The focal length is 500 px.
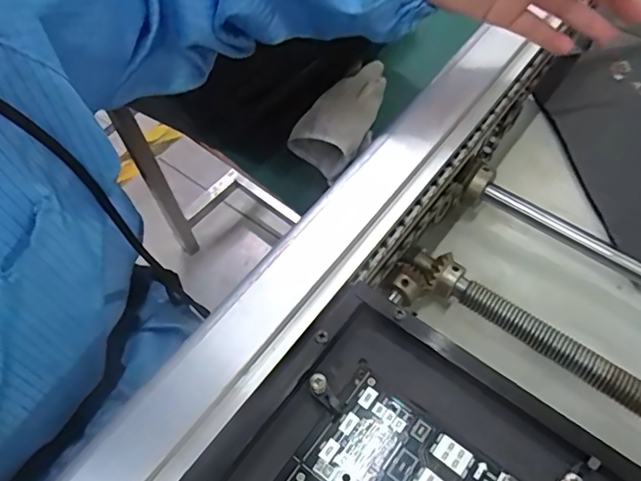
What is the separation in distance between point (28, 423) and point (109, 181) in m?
0.137

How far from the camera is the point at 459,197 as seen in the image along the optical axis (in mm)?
402

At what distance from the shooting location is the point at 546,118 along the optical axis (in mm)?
485

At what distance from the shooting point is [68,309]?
0.267 metres

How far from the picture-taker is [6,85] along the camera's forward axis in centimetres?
21.2

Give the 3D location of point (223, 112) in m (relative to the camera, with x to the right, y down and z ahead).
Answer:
(-0.101, -0.134, 0.530)

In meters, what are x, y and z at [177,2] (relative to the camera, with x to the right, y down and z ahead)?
(-0.094, -0.156, 0.330)

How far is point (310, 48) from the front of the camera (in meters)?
0.569

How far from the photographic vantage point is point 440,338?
0.256 metres

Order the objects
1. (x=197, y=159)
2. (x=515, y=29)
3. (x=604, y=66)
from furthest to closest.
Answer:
(x=197, y=159) → (x=604, y=66) → (x=515, y=29)

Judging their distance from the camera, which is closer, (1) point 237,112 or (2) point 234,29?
(2) point 234,29

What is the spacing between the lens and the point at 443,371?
0.259m

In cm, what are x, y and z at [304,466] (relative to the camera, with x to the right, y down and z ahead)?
(-0.7, 10.7, 23.9)

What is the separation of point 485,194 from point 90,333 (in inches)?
11.94

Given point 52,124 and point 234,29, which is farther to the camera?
point 234,29

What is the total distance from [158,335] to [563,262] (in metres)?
0.330

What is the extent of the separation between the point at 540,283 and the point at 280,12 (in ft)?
0.955

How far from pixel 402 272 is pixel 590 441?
0.160 m

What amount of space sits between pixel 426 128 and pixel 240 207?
93.9 centimetres

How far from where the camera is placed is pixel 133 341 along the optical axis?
389mm

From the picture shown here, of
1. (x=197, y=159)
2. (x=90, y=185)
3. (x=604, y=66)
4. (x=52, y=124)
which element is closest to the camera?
(x=52, y=124)

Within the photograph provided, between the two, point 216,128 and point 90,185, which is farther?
point 216,128

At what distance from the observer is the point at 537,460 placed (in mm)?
234
